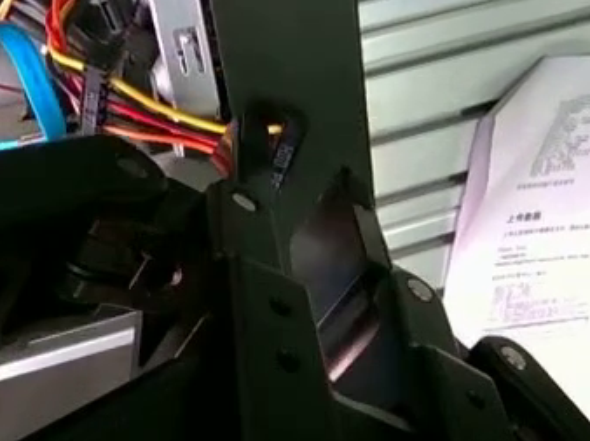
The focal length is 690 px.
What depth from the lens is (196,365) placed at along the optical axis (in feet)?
0.28

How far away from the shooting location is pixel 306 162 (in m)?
0.18

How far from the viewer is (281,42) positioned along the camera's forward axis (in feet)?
0.55

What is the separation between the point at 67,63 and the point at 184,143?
0.03m

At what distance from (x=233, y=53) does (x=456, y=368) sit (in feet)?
0.31

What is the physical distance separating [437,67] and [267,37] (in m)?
0.24

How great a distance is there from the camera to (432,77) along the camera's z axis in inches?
15.16

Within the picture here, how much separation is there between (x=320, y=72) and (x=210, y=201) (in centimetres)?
6.7

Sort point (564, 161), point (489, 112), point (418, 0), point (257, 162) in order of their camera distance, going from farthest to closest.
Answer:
point (564, 161) → point (489, 112) → point (418, 0) → point (257, 162)

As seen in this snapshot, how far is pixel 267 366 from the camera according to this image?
3.23 inches

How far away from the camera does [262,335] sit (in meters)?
0.09

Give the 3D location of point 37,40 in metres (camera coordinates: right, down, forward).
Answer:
(-0.092, -0.064, 0.240)

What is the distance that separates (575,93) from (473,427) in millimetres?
364

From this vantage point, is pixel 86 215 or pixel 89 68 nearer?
pixel 86 215

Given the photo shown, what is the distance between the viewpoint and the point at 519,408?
115 mm

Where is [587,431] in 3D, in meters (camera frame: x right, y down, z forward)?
(0.046, 0.034, 0.113)

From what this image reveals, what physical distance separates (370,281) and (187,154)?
7.0 centimetres

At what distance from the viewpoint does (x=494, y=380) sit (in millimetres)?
119

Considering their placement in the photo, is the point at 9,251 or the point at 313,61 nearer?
the point at 9,251

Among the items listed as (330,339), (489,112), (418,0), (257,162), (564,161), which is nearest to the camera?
(330,339)

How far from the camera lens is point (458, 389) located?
0.10m

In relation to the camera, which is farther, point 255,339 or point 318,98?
point 318,98

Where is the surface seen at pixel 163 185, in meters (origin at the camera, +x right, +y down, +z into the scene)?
(-0.022, -0.006, 0.112)
